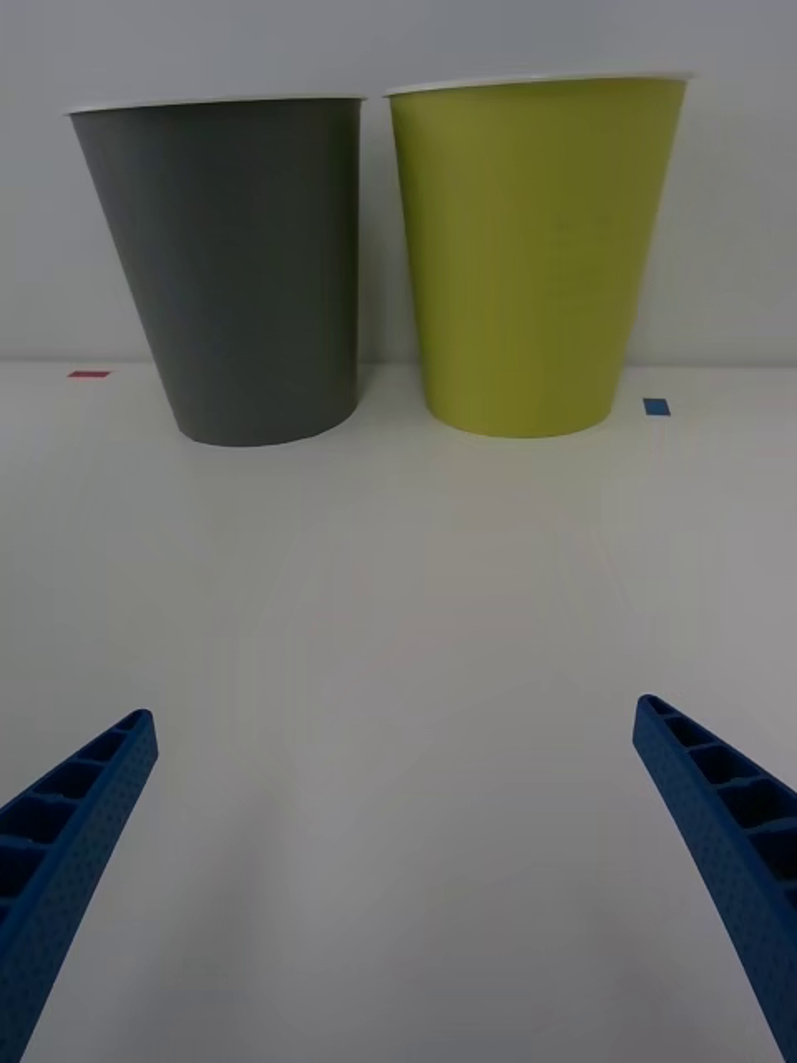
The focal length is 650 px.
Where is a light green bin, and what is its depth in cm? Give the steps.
Pixel: (532, 256)
Opposite edges: (537, 82), (562, 435)
Apparent span = √((562 - 537)² + (435 - 82)²) = 354 px
True span ≈ 23.0 cm
Distance from the camera = focal length · true span / apparent span = 650 · 23.0 / 354 = 42.2 cm
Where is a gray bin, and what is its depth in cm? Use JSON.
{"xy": [241, 274], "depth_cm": 43.3}
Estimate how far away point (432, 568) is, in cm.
36.3
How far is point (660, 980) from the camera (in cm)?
18.7
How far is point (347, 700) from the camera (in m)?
0.28
